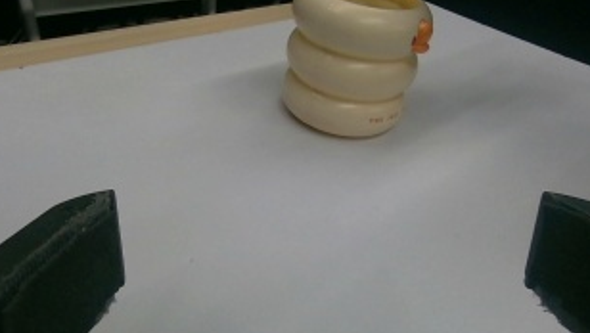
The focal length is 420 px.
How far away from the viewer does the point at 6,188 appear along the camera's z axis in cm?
23.7

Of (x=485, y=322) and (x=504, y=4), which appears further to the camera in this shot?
(x=504, y=4)

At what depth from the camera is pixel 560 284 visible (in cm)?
8.2

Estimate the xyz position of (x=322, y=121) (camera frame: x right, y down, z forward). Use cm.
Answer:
(2.1, -3.4, 31.9)

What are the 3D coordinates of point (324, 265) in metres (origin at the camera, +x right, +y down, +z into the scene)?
(0.016, 0.055, 0.230)

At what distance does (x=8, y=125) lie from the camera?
11.11 inches

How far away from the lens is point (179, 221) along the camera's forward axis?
0.781ft

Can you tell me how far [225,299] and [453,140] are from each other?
0.798 ft

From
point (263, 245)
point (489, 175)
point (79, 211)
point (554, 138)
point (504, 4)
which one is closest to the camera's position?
point (79, 211)

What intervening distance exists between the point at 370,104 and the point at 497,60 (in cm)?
29.7

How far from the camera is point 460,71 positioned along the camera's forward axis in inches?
18.73

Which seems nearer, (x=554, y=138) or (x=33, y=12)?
(x=554, y=138)

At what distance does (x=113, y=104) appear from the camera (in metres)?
0.322

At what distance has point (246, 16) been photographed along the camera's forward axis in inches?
22.59

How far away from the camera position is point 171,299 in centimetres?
19.8

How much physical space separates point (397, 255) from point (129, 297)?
0.484ft

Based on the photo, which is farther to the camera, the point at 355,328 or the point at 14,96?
the point at 14,96

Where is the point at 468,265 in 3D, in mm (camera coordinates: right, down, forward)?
(103, 59, 246)

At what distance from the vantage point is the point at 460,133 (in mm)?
369

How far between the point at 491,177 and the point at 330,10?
0.175 metres

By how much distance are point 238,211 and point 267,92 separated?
150 millimetres

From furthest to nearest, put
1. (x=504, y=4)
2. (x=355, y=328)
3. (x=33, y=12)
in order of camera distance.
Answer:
1. (x=33, y=12)
2. (x=504, y=4)
3. (x=355, y=328)

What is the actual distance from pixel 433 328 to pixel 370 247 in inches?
2.21
